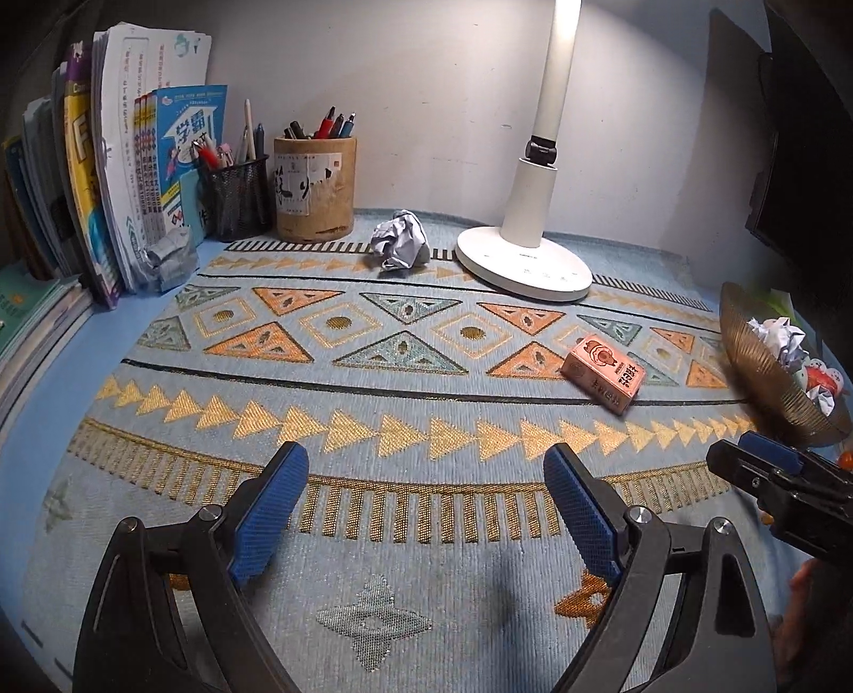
Query: Locate a crumpled paper ball and estimate the distance from the camera (centimeters).
Result: (x=400, y=243), 29 cm
Query: Estimate how far from the lens the pink carton is. [centimeters] Round it. Answer in a sentence.
Result: Measured from the camera, the pink carton is 20 cm away.
Query: Give the pixel coordinates of the white desk lamp.
Result: (x=525, y=262)
Query: Give the pixel coordinates of a wooden pen pot.
Result: (x=315, y=186)
